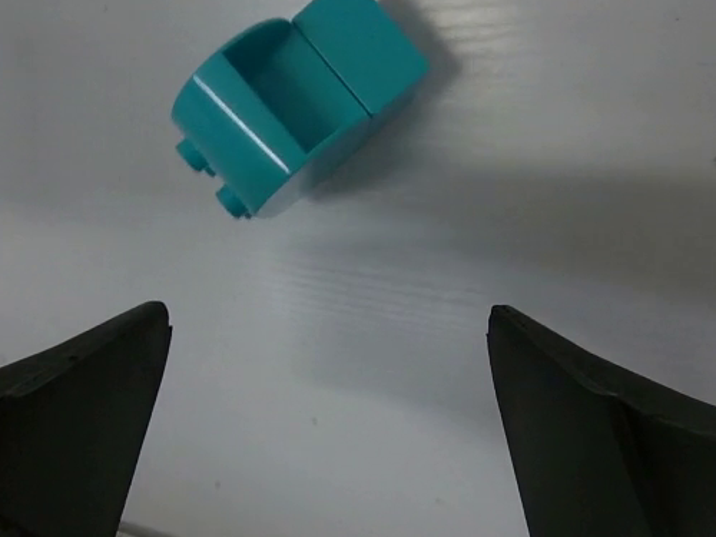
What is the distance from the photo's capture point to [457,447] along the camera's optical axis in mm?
206

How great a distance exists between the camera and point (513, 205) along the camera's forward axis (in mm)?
170

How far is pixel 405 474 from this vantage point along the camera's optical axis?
21.8 centimetres

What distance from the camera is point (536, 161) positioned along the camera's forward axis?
0.163 meters

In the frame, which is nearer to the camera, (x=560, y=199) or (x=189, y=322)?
(x=560, y=199)

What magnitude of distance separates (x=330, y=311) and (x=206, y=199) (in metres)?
0.060

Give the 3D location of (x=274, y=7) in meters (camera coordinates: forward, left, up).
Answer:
(0.171, 0.026, 0.081)

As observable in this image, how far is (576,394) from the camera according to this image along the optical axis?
93 millimetres

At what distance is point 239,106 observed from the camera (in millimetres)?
123

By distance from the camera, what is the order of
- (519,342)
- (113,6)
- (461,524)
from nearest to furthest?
1. (519,342)
2. (113,6)
3. (461,524)

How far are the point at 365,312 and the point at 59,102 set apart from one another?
0.141 m

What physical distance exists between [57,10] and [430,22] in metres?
0.136

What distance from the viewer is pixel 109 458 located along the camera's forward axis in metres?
0.115

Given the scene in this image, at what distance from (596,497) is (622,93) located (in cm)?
11.0

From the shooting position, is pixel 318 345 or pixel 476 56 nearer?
pixel 476 56

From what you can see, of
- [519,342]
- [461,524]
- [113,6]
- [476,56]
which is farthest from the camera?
[461,524]

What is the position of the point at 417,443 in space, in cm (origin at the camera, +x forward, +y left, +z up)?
(21.1, -2.2, -6.5)

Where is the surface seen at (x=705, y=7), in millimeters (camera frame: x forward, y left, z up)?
(138, -87, 65)

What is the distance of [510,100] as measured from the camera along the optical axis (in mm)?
160

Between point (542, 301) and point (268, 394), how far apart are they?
11.2cm

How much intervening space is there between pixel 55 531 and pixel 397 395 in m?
0.129

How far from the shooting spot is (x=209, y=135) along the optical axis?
128mm

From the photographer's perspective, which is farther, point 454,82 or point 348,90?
point 454,82
